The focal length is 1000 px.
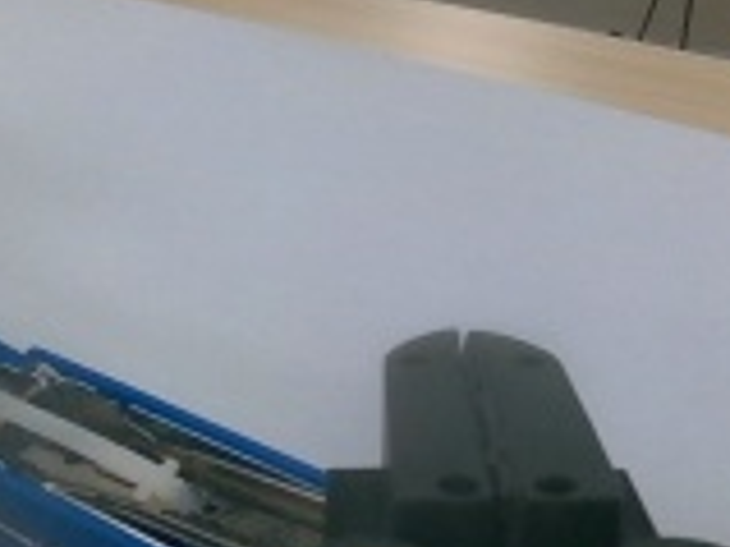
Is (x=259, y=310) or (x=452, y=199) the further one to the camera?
(x=452, y=199)

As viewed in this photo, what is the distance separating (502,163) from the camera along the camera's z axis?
27.6cm

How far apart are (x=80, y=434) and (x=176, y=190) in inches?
5.12

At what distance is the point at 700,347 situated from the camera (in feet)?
0.691

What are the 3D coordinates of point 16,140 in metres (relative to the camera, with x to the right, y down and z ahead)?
(-0.102, -0.038, 0.295)

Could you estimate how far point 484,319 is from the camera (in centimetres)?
22.0

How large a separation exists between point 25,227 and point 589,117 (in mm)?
162

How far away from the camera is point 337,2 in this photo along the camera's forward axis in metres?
0.439

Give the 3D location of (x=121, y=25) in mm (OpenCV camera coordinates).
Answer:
(-86, -88, 363)

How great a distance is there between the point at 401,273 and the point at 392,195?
35 mm

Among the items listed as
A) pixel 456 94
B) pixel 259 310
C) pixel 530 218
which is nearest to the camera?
pixel 259 310

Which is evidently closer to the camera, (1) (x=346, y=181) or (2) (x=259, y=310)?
(2) (x=259, y=310)

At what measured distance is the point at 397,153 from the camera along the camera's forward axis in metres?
0.282

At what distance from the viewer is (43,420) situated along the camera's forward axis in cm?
15.2

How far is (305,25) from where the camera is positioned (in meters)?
0.417

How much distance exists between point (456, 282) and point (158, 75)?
147mm

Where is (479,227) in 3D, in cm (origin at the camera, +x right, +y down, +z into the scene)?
(2.9, -1.1, 25.1)

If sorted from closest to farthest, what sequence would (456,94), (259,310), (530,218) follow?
1. (259,310)
2. (530,218)
3. (456,94)

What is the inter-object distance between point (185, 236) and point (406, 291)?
59 millimetres

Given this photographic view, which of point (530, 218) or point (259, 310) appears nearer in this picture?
point (259, 310)

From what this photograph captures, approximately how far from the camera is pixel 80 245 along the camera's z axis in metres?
0.249

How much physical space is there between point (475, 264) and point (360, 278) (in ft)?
0.091

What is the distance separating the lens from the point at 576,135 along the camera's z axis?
0.945 ft
